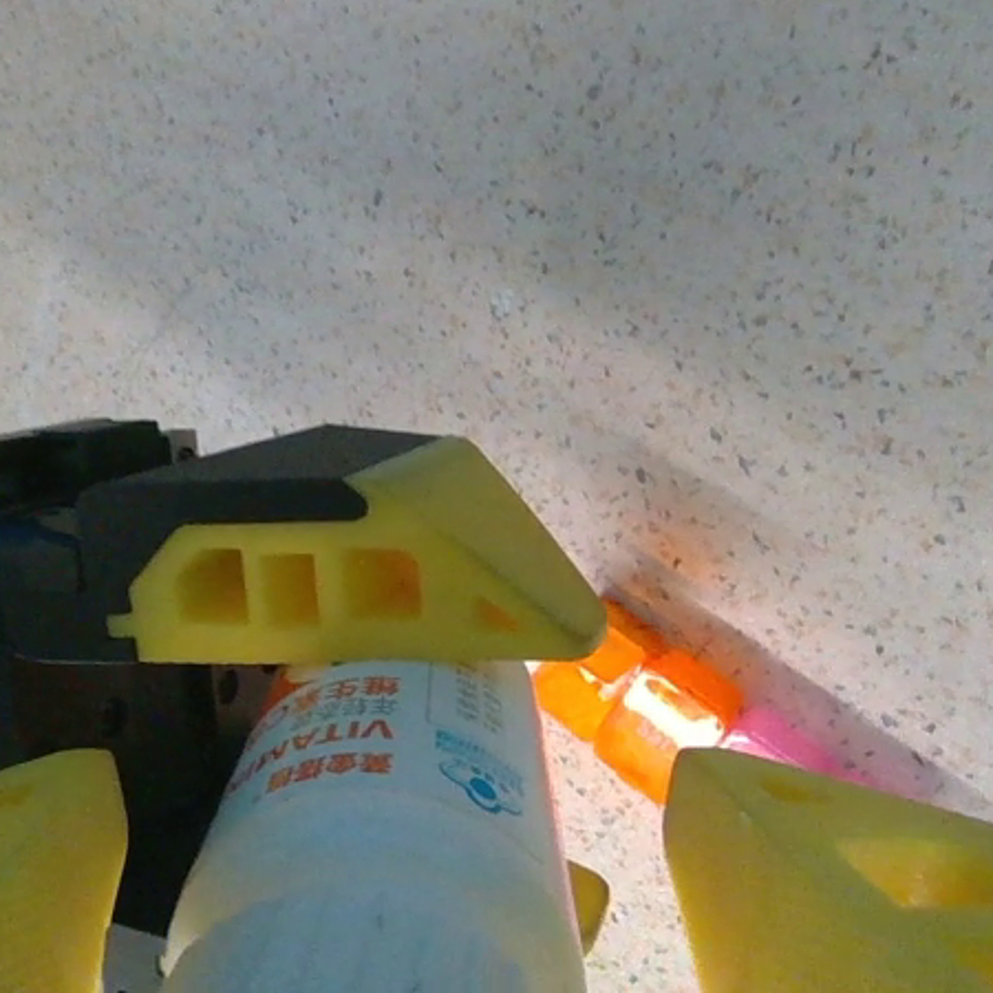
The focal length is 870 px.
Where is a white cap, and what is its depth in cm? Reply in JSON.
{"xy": [325, 938], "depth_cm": 7.3}
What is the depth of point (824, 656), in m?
0.249
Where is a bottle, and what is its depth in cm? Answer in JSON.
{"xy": [380, 859], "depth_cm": 8.0}
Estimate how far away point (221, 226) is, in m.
0.362
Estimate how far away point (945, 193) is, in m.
0.213
